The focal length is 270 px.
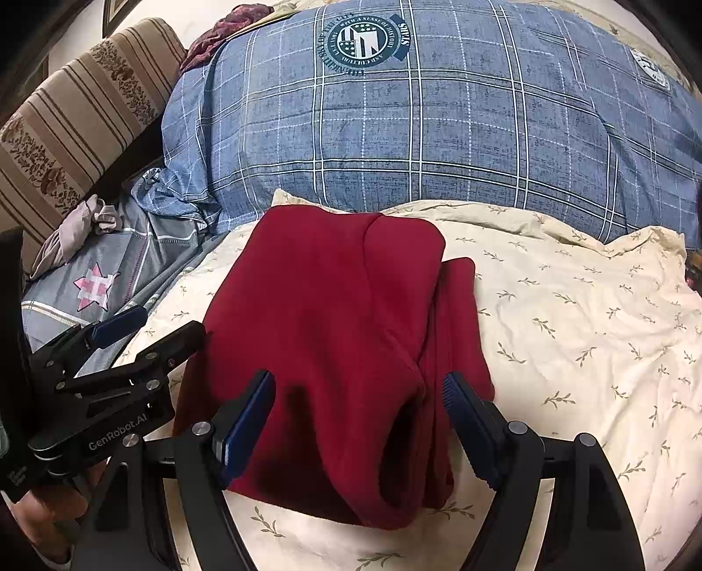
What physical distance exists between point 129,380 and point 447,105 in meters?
0.447

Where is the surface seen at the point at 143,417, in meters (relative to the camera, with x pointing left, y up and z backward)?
(0.094, -0.051, -0.083)

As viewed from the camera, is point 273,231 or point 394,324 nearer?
point 394,324

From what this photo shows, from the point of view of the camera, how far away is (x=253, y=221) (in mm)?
467

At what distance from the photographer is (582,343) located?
0.168 meters

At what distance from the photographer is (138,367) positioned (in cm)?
9.7

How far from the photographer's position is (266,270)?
0.209m

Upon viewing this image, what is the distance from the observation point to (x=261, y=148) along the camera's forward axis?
1.306 ft

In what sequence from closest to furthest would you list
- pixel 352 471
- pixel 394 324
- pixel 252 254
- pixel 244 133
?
pixel 352 471
pixel 394 324
pixel 252 254
pixel 244 133

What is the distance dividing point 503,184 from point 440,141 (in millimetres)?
108

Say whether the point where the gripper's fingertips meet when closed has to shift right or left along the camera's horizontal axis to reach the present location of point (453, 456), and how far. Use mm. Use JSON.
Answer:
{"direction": "right", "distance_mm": 57}

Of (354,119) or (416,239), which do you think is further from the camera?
(354,119)

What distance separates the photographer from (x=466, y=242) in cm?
31.0

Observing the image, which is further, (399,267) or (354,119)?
(354,119)

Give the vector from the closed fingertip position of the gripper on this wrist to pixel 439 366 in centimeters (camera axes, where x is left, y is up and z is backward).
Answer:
(-4.6, 0.0, -1.4)

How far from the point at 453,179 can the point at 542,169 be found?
0.138 meters

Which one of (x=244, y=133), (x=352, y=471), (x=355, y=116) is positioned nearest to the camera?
(x=352, y=471)

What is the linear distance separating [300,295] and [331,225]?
77mm

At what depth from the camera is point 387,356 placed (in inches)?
5.21

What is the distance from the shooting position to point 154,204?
16.25 inches

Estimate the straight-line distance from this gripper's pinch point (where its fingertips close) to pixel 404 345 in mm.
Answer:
30

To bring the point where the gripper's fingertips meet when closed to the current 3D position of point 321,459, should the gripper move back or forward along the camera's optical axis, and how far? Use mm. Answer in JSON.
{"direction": "back", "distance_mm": 23}

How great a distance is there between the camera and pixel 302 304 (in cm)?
17.9

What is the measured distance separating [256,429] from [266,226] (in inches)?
8.32

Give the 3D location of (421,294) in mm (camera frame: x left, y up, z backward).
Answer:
(-40, 3, -162)

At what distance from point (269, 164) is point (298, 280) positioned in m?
0.321

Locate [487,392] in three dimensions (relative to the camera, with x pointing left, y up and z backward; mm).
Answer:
(-77, -54, -138)
